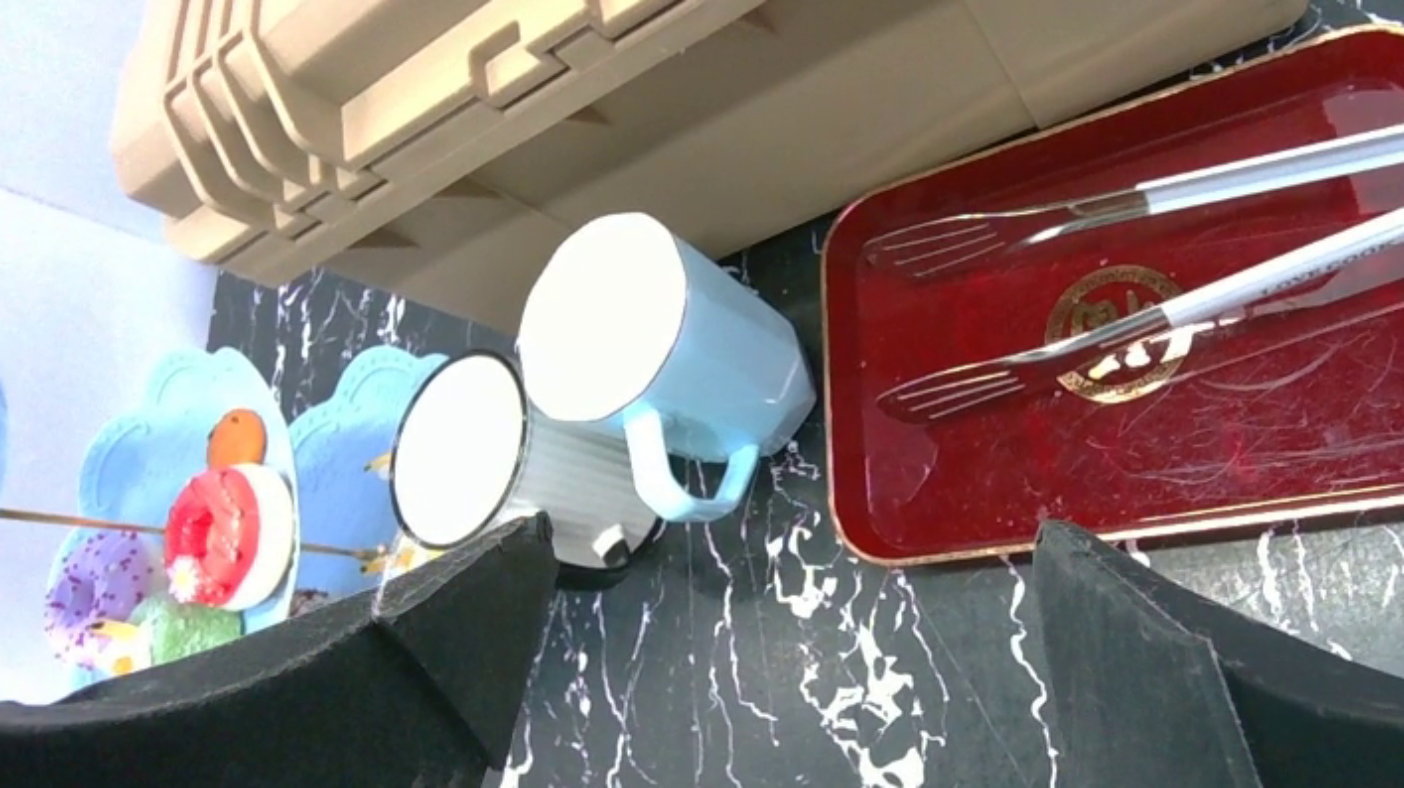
**Question:** need width of the white mug at (664, 360)
[centimeters]
**Answer:** 8

**Question:** Report the longest visible dimension of the white mug at (664, 360). [centimeters]
**Answer:** 12

**Question:** Given the red tray and the pink sprinkled donut, return the one farther from the camera.
**Answer:** pink sprinkled donut

